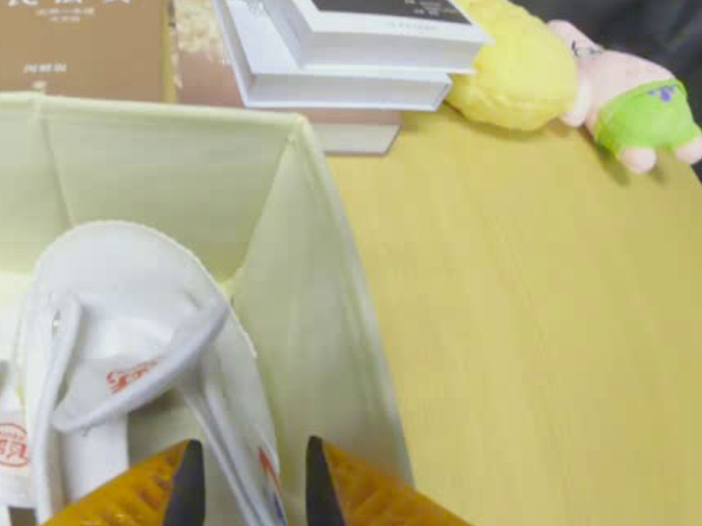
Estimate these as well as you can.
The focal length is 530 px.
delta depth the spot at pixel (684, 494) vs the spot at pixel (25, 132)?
213 mm.
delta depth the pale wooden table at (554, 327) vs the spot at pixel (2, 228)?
196 mm.
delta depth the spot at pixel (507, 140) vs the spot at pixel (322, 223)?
339 mm.
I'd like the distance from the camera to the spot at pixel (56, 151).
178 mm.
